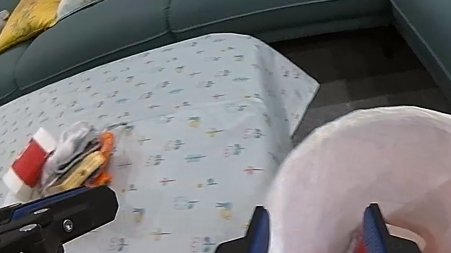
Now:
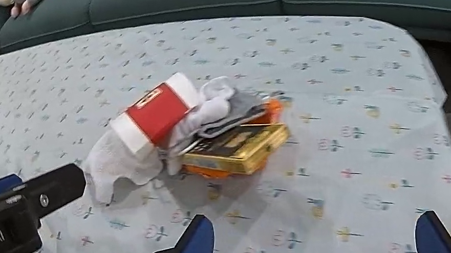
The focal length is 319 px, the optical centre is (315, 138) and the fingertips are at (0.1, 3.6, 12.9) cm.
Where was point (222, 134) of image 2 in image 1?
[70, 168]
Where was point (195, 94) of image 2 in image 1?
[53, 141]
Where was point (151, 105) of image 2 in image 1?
[24, 157]
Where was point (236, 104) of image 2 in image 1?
[80, 142]
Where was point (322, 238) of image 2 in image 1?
[141, 240]
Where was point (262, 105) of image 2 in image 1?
[96, 138]
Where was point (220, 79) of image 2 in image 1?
[79, 124]
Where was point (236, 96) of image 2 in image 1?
[87, 135]
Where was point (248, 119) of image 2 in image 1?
[87, 152]
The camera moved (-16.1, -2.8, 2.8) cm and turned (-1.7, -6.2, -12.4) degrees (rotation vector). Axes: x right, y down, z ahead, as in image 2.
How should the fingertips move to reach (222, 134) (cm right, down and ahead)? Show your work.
In image 1: (70, 168)
Lens distortion: too large to triangulate
Depth by eye ≈ 28.0 cm
Right of the camera ≈ -8.5 cm
Down from the camera ≈ -0.3 cm
Offset = (right, down, depth) - fingertips = (-8.5, -0.3, 28.0) - (0.1, 3.6, 12.9) = (-8.6, -3.9, 15.1) cm
Between the fingers? no
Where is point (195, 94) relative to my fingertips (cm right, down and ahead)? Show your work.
In image 1: (53, 141)
Lens distortion: too large to triangulate
Depth by eye ≈ 28.4 cm
Right of the camera ≈ -11.4 cm
Down from the camera ≈ -4.1 cm
Offset = (right, down, depth) - fingertips = (-11.4, -4.1, 28.4) - (0.1, 3.6, 12.9) = (-11.5, -7.7, 15.5) cm
Between the fingers? no
